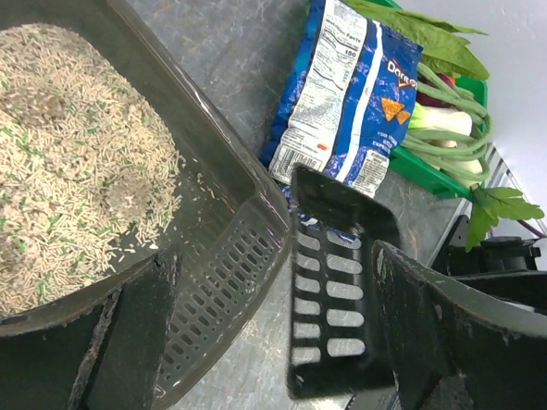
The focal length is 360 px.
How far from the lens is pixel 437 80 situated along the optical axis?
20.44 inches

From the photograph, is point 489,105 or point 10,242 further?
point 489,105

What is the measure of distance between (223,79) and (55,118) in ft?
0.633

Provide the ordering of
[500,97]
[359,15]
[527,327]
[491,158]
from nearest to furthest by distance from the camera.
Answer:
[527,327] < [359,15] < [500,97] < [491,158]

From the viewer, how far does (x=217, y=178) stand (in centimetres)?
40.8

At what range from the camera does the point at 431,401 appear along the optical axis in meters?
0.092

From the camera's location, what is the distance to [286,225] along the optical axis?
35.8 cm

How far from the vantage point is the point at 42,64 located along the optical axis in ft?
1.114

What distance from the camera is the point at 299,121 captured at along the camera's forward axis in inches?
16.26

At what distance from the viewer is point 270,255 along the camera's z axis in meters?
0.351

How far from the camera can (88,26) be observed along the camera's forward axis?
1.136ft

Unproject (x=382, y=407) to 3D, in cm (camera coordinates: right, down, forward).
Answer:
(14.6, 27.0, 47.9)

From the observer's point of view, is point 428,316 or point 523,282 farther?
point 523,282

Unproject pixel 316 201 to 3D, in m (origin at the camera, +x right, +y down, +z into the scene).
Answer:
(0.025, -0.002, 0.214)

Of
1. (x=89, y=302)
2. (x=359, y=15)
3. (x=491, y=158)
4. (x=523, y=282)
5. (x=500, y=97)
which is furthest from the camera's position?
(x=491, y=158)

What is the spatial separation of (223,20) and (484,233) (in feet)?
1.561

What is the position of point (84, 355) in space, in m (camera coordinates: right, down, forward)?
(-0.041, 0.033, 0.080)

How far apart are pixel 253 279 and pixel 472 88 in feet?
1.860

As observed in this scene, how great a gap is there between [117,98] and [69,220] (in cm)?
13.1

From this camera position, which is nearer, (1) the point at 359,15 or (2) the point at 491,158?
(1) the point at 359,15

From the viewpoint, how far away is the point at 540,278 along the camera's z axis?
0.181m

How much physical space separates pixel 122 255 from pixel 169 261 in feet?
0.784

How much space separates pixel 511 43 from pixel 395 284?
0.670m
